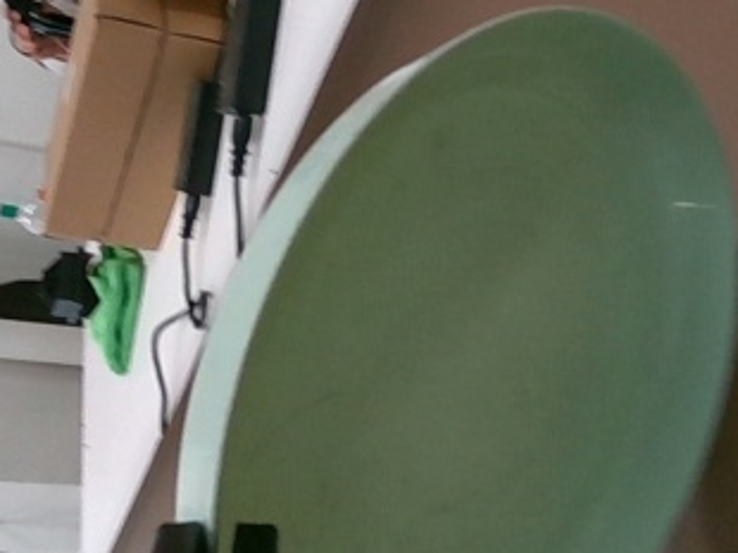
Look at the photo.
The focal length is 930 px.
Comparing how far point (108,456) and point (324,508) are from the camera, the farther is point (108,456).
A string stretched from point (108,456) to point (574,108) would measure 1.019 m.
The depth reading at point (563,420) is 0.237 m.
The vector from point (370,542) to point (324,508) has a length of 0.017 m.
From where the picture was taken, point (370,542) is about 0.213 m away.
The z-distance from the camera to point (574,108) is 0.207 m.
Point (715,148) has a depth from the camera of 0.226 m.
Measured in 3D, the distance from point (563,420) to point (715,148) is 0.075 m.
